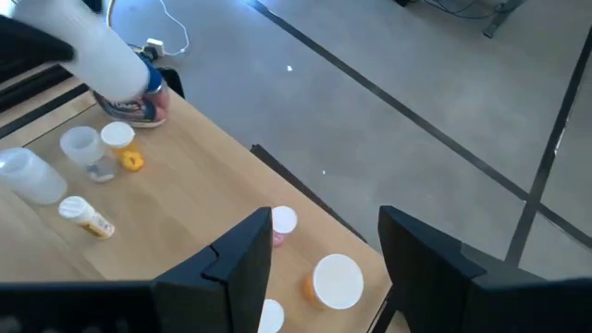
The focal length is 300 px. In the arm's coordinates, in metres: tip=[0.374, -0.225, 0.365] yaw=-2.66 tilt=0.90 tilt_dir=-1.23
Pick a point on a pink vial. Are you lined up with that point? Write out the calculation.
Pink vial: pixel (284, 217)
Spot straight below the gripper: (274, 296)
Error right in the picture ≈ 0.001 m
Error up in the picture ≈ 0.059 m
Picture right, in the arm's axes = (cos(yaw), sin(yaw)) = (cos(-2.66), sin(-2.66)) = (-0.886, -0.463)
Picture up, in the arm's axes = (-sin(yaw), cos(yaw)) = (0.463, -0.886)
Move = error right × picture right + error up × picture up = 0.001 × (-0.886, -0.463) + 0.059 × (0.463, -0.886) = (0.026, -0.053) m
Target = tip + move = (0.374, -0.225) + (0.026, -0.053) = (0.400, -0.278) m
Distance to move = √(0.026² + (-0.053)²) = 0.059 m
Lined up (within 0.02 m)? 0.059 ≥ 0.02, so no
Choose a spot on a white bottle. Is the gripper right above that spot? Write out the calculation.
White bottle: pixel (107, 66)
Spot straight below the gripper: (274, 296)
Error right in the picture ≈ -0.159 m
Error up in the picture ≈ 0.160 m
Picture right, in the arm's axes = (cos(yaw), sin(yaw)) = (cos(-2.66), sin(-2.66)) = (-0.886, -0.463)
Picture up, in the arm's axes = (-sin(yaw), cos(yaw)) = (0.463, -0.886)
Move = error right × picture right + error up × picture up = -0.159 × (-0.886, -0.463) + 0.160 × (0.463, -0.886) = (0.215, -0.068) m
Target = tip + move = (0.374, -0.225) + (0.215, -0.068) = (0.589, -0.293) m
Distance to move = √(0.215² + (-0.068)²) = 0.225 m
Lined up (within 0.02 m)? 0.225 ≥ 0.02, so no
